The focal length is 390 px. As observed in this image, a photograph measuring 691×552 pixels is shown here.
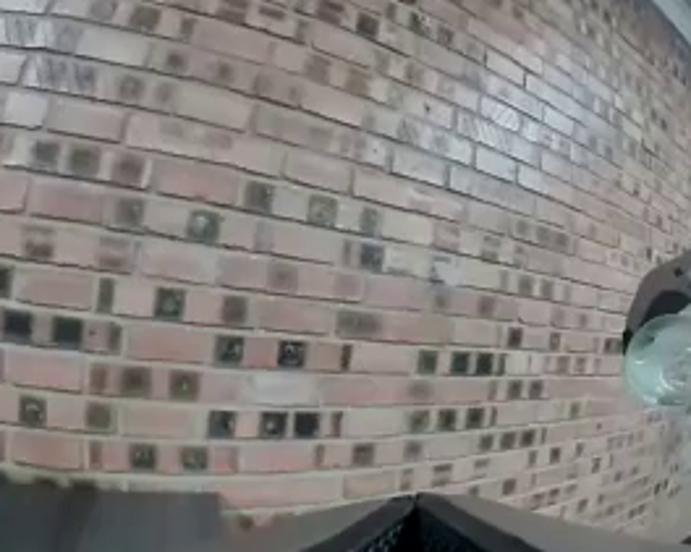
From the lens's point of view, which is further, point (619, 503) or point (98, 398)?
point (619, 503)

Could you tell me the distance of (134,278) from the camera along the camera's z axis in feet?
1.82

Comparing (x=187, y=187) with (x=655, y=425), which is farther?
(x=655, y=425)

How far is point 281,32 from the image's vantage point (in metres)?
0.62

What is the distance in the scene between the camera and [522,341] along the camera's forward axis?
807 mm

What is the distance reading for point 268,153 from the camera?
61.8 cm

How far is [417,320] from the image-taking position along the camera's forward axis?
0.71 m

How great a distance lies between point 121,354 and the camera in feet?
1.80

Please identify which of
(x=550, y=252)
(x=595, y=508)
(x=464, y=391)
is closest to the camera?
(x=464, y=391)

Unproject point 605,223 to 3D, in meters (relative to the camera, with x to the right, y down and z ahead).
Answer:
(0.693, -0.151, 0.916)

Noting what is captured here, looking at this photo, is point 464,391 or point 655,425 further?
point 655,425

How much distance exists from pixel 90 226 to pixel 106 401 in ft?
0.82

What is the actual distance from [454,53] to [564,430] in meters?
0.94

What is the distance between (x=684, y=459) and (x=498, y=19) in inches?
69.51

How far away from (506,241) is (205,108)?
0.62 meters

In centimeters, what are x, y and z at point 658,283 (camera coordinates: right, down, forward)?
(24.9, 0.4, 25.6)

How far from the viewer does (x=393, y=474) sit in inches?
27.51

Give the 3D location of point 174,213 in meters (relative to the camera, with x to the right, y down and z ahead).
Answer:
(-0.252, -0.092, 0.573)

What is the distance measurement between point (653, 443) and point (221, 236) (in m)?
1.48

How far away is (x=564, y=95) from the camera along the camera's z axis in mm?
857

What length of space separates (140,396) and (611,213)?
3.765 feet

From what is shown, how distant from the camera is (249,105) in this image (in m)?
0.61

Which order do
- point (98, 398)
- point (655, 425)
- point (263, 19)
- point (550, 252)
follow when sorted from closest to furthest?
point (98, 398), point (263, 19), point (550, 252), point (655, 425)
